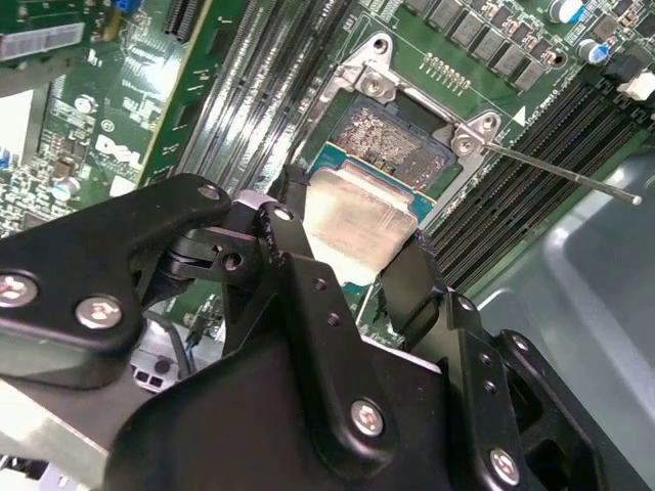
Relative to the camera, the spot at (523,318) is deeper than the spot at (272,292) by 10 cm.
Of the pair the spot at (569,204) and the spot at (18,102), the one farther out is the spot at (569,204).
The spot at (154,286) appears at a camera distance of 9 cm.
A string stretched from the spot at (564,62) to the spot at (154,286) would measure 17 cm.
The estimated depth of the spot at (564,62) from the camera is 16 cm.
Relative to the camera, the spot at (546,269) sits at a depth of 19 cm.
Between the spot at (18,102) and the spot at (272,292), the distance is 15 cm.
